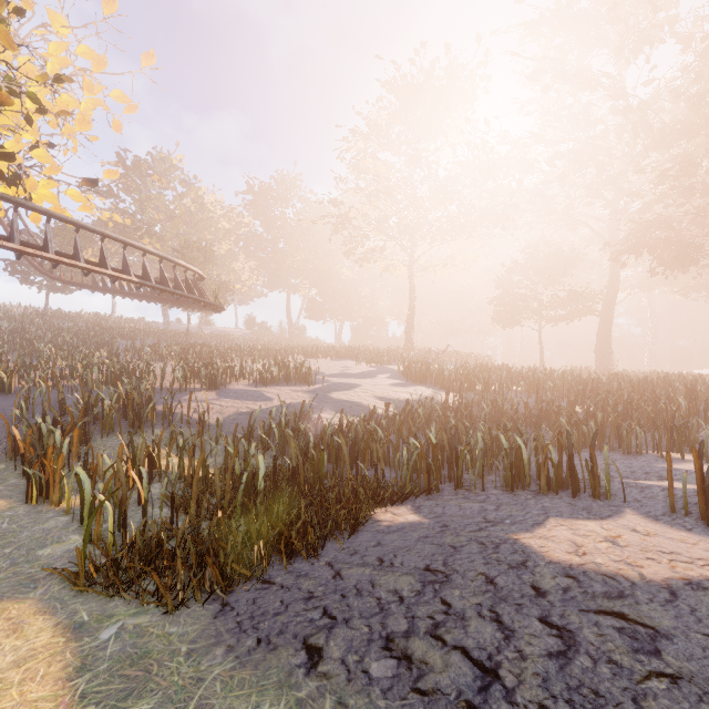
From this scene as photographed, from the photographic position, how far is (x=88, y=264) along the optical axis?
13656 mm

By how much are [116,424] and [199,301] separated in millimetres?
8550

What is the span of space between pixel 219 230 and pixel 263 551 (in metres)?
60.5

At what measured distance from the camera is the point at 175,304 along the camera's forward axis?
85.3 feet

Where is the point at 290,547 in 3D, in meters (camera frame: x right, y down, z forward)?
(-0.78, 2.38, 4.36)

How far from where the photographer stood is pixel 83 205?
1345 centimetres

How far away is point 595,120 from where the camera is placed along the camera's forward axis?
2827 centimetres

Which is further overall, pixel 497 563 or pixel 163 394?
pixel 163 394

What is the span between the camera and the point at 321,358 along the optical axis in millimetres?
33281

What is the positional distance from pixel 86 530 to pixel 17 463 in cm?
637

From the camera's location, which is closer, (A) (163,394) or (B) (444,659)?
(B) (444,659)

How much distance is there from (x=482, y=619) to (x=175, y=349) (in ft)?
96.4

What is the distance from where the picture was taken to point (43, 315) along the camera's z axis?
42.3 m

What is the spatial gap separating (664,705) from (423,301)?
7005cm

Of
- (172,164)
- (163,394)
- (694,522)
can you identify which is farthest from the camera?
(172,164)

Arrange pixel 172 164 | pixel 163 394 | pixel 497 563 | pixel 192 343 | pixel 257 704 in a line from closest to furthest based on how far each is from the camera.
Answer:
pixel 257 704 → pixel 497 563 → pixel 163 394 → pixel 192 343 → pixel 172 164

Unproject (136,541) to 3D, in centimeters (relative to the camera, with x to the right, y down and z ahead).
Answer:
(-246, 211, 400)

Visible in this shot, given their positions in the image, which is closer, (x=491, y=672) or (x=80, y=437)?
(x=491, y=672)

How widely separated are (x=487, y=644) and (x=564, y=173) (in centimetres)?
3286

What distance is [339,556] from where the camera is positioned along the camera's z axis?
4.27 m

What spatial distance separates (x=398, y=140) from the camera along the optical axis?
32781mm

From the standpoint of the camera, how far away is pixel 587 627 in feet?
9.70

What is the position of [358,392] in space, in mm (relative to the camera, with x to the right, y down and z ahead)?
(186, 1833, 17000)
